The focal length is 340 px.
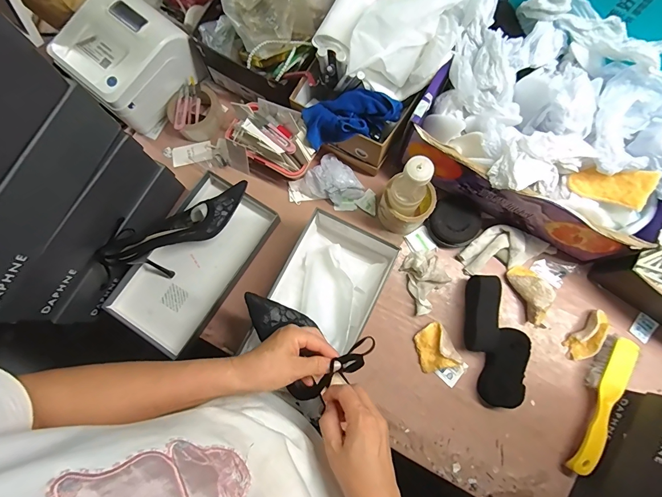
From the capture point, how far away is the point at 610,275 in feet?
1.91

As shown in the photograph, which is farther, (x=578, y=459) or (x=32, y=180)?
(x=578, y=459)

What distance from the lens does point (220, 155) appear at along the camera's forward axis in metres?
0.68

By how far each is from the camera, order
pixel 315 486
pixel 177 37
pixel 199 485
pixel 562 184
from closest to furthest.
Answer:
pixel 199 485 < pixel 315 486 < pixel 562 184 < pixel 177 37

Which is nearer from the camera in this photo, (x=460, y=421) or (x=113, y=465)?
(x=113, y=465)

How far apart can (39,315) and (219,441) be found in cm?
38.1

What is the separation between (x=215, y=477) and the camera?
0.26 meters

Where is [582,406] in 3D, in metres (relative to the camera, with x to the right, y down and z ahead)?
(0.426, 0.268, 0.579)

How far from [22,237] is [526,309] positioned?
0.76 meters

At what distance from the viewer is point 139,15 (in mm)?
599

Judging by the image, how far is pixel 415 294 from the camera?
2.005 ft

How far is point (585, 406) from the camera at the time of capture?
22.76 inches

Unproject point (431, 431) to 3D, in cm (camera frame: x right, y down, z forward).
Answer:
(16.7, 30.4, 57.0)

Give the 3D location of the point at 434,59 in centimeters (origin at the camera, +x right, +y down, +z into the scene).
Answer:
(15.6, -28.3, 51.2)

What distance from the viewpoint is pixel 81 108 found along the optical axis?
42.0 centimetres

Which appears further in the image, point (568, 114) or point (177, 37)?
point (177, 37)

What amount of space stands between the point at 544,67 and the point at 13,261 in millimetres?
799

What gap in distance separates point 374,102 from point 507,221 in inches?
12.63

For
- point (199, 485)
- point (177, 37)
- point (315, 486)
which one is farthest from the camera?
point (177, 37)

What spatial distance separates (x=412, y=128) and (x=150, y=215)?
18.50 inches

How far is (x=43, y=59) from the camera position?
1.170 feet

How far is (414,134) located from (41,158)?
498 millimetres

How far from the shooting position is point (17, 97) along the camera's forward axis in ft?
1.16
